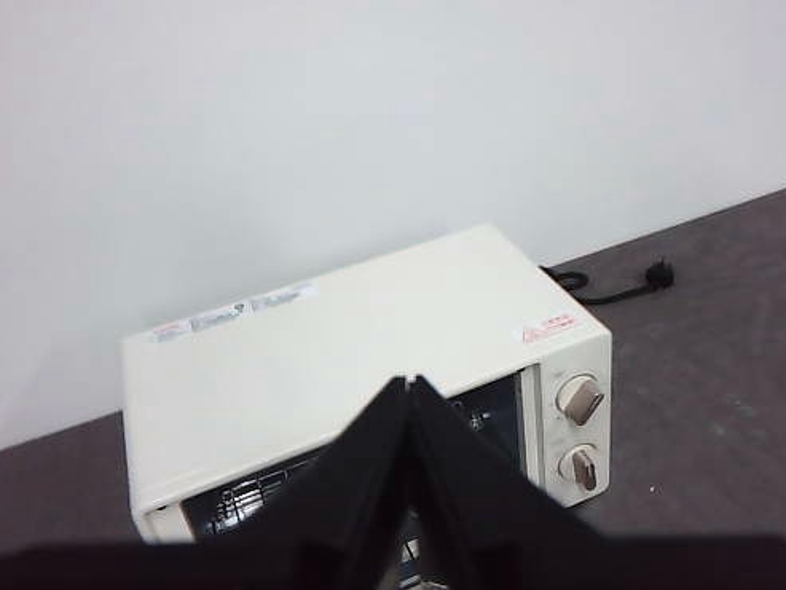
the oven seen at [365, 367] left/right of gripper: Left.
gripper advance needed to reach the oven seen at [365, 367]: 377 mm.
